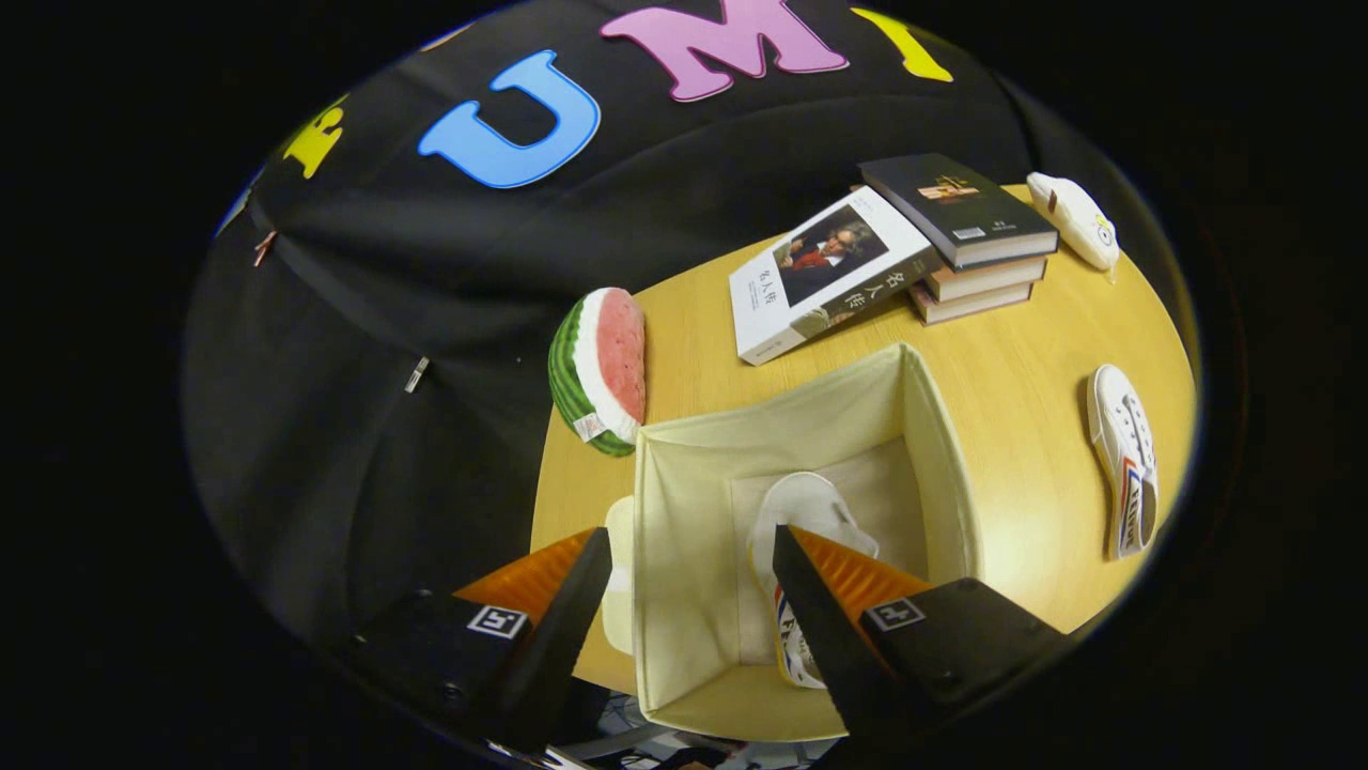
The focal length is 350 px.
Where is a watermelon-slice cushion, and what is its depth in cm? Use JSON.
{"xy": [599, 369], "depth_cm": 46.1}
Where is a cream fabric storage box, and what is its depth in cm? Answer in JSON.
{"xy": [930, 428], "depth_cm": 17.6}
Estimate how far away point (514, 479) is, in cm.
86.8
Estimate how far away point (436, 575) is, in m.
0.579
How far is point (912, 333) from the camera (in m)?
0.351
